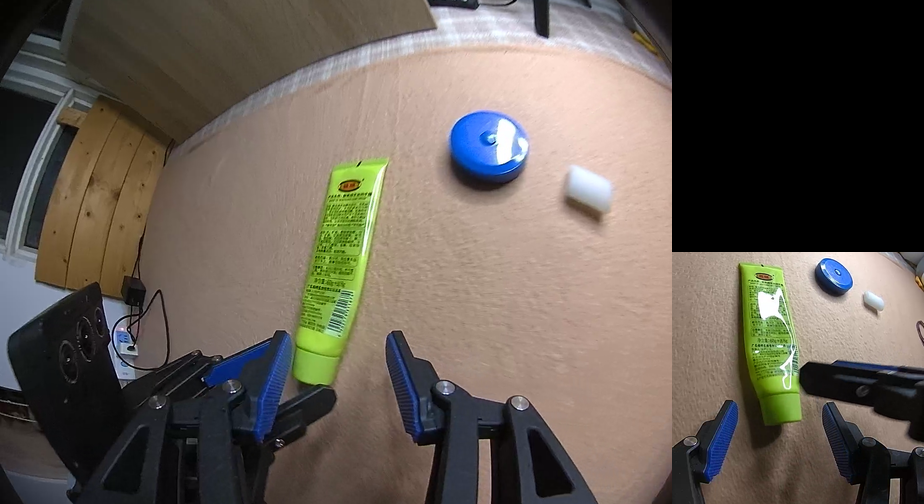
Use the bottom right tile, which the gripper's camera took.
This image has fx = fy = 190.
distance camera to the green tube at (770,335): 14.5 cm
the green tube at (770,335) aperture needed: 4.2 cm
